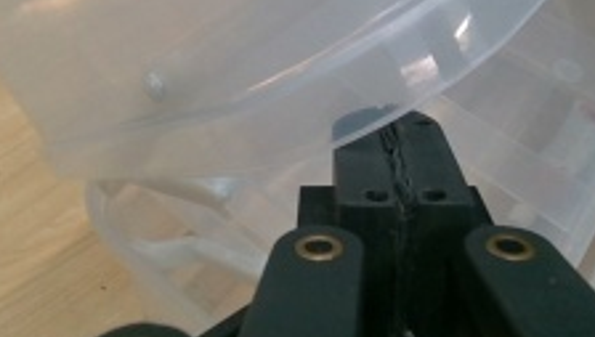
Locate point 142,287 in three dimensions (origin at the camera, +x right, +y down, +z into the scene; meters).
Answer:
(-0.080, 0.062, 0.309)

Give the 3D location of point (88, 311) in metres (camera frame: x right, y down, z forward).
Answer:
(-0.104, 0.071, 0.300)

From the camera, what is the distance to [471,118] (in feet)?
1.24

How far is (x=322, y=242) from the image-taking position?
3.02 inches

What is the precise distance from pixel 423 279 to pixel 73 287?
26.4 centimetres

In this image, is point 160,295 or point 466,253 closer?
point 466,253

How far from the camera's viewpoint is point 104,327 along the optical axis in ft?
0.97

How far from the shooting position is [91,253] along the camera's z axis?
31.7 cm

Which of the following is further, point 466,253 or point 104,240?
point 104,240

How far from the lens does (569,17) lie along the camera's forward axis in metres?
0.44

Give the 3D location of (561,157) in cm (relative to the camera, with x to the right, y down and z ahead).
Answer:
(16.9, -0.7, 36.1)

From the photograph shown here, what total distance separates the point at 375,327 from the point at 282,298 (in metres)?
0.02

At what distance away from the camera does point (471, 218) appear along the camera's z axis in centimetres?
8.0

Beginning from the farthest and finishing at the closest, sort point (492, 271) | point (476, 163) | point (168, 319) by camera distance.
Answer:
point (476, 163), point (168, 319), point (492, 271)

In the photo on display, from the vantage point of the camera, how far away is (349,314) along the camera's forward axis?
0.06m

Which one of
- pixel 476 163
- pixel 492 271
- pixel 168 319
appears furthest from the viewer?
pixel 476 163

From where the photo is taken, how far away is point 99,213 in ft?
1.07

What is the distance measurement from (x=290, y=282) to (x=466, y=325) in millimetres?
26

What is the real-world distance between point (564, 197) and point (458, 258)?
0.30 meters

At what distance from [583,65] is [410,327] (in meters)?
0.39

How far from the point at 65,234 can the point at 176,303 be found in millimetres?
75

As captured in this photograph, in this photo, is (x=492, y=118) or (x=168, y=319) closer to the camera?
(x=168, y=319)

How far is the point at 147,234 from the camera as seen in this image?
326 mm
